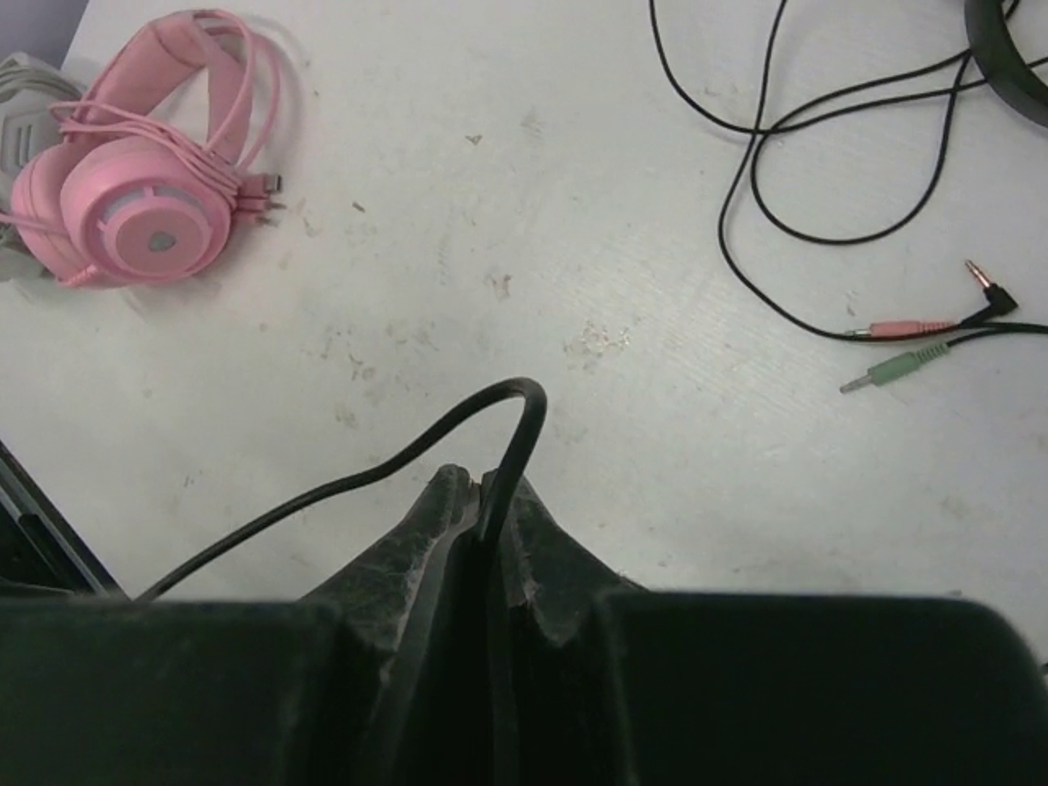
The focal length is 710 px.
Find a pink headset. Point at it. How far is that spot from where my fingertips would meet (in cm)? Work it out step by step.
Where the fingertips would meet: at (478, 479), depth ~ 14.9 cm
Pink headset: at (133, 195), depth ~ 44.5 cm
Ahead = object depth - fingertip depth = 44.5 - 14.9 = 29.6 cm
Right of the fingertips ~ -22.4 cm
Down from the fingertips ~ -14.2 cm
Distance = sqrt(ahead**2 + right**2 + down**2) = sqrt(29.6**2 + (-22.4)**2 + (-14.2)**2) = 39.7 cm
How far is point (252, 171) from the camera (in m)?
0.521
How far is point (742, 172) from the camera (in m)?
0.356
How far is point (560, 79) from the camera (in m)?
0.413
